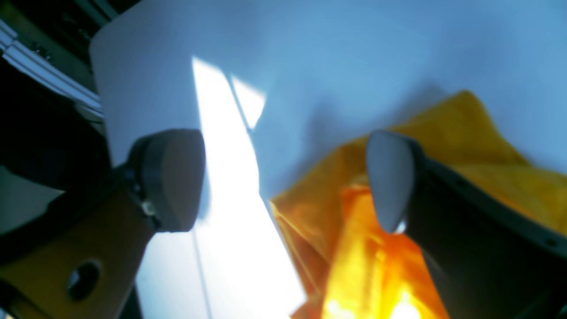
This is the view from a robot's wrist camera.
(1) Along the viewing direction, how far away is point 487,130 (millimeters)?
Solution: ~239 millimetres
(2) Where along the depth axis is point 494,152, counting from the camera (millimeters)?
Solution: ~232 millimetres
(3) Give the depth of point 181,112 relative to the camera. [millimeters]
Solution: ~353 millimetres
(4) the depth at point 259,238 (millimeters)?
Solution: ~284 millimetres
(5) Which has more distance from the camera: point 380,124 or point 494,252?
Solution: point 380,124
